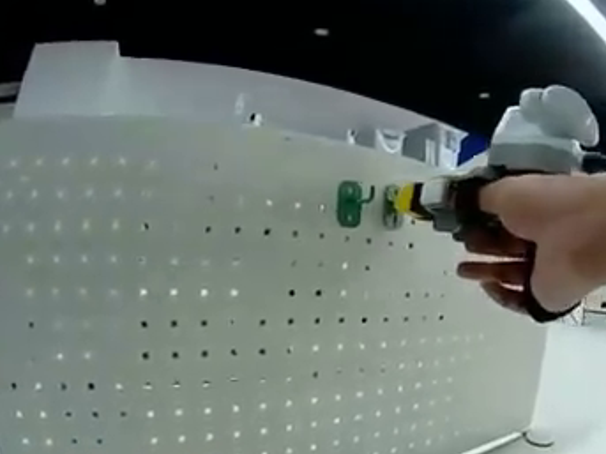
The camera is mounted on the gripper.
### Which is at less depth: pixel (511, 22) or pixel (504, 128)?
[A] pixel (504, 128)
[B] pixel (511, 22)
A

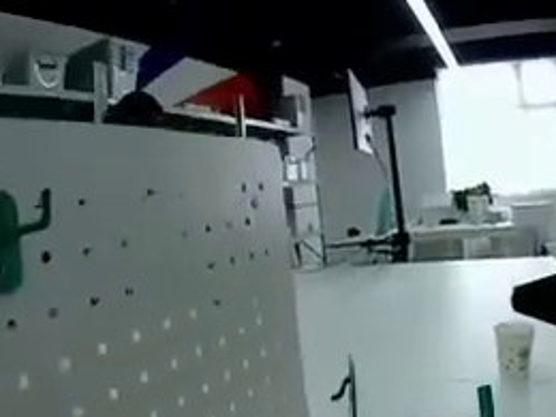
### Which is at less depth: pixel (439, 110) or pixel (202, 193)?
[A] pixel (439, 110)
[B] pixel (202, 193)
B

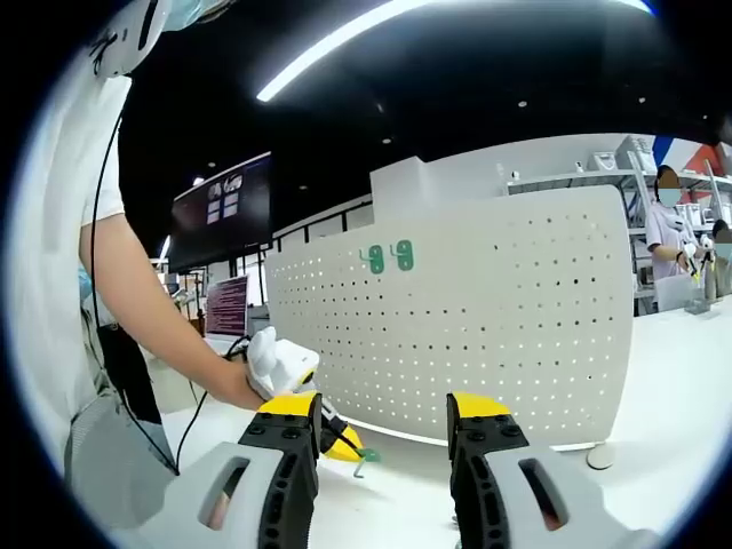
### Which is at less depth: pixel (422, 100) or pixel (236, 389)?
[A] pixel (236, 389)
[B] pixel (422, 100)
A

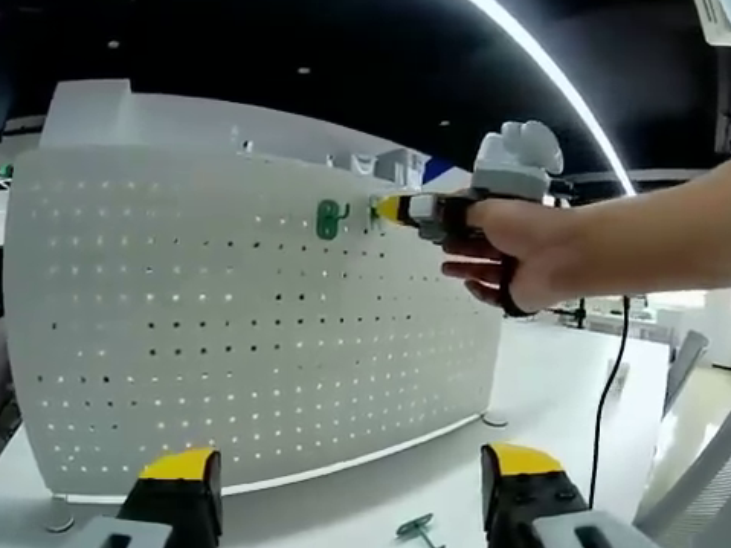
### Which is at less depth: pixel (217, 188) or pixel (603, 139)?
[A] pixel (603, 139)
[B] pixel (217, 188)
B

